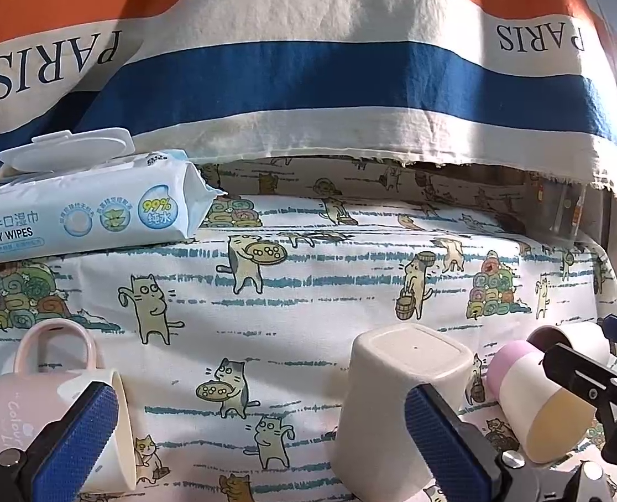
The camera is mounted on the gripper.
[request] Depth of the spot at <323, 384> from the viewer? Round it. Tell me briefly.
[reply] The spot at <323, 384> lies at roughly 25 centimetres from the camera.
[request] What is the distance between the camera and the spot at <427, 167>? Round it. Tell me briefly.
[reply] The spot at <427, 167> sits 44 centimetres from the camera.
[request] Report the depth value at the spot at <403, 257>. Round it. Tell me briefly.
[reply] The distance from the camera to the spot at <403, 257> is 25 centimetres.
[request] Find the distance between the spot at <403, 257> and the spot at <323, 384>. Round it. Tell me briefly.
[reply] The Euclidean distance from the spot at <403, 257> to the spot at <323, 384> measures 11 centimetres.
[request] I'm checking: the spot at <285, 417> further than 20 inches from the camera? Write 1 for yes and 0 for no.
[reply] 0
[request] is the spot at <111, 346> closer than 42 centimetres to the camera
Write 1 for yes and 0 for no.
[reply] 1
